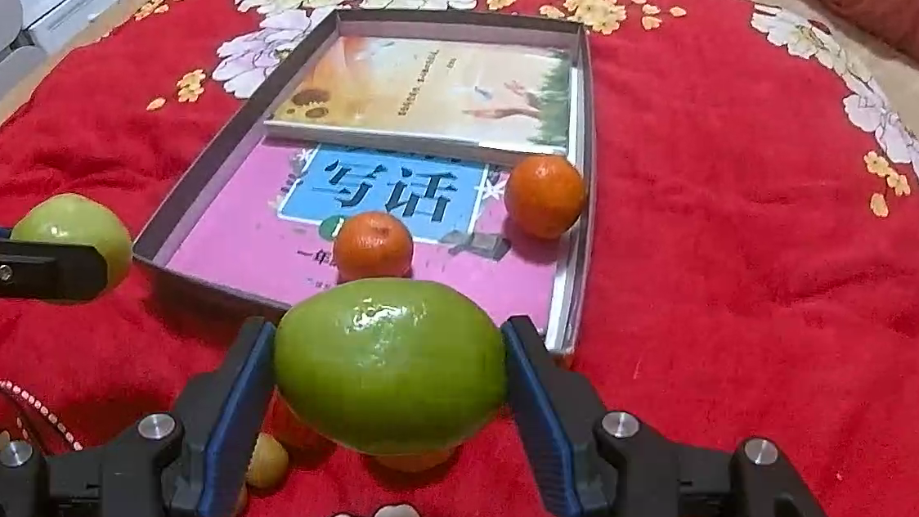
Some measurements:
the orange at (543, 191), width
Roughly 4.2 centimetres.

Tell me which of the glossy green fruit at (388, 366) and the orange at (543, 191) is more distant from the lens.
The orange.

